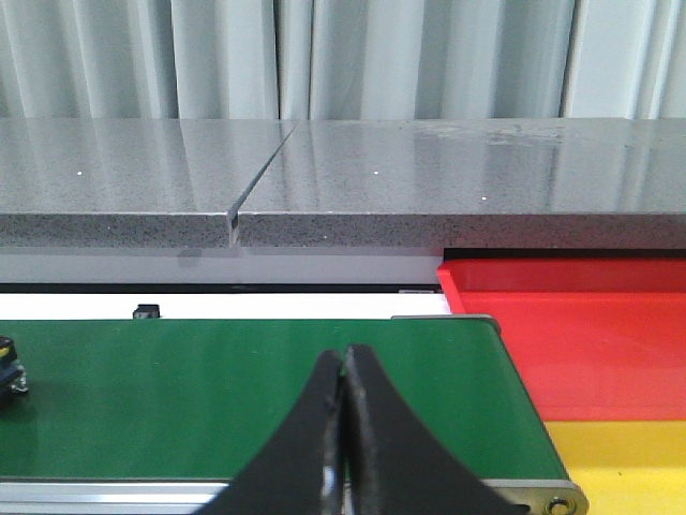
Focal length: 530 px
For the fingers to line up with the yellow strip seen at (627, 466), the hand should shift 18 cm to the right.
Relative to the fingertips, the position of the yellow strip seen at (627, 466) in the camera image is lower.
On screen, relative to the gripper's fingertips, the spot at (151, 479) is lower.
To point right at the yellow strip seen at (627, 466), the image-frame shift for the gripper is down.
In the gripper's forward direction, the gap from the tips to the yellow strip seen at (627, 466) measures 17 cm.
